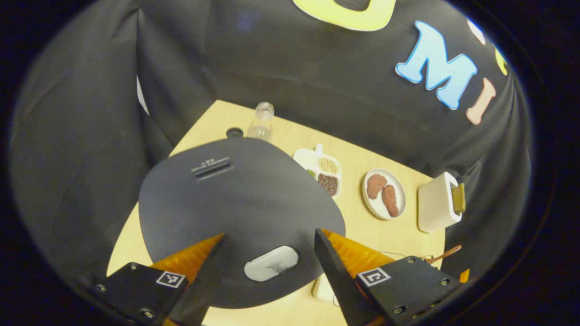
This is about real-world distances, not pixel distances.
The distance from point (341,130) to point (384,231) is 0.48 meters.
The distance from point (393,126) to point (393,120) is 0.04 meters.
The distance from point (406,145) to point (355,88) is 0.43 meters.
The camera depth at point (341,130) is 0.72 meters.
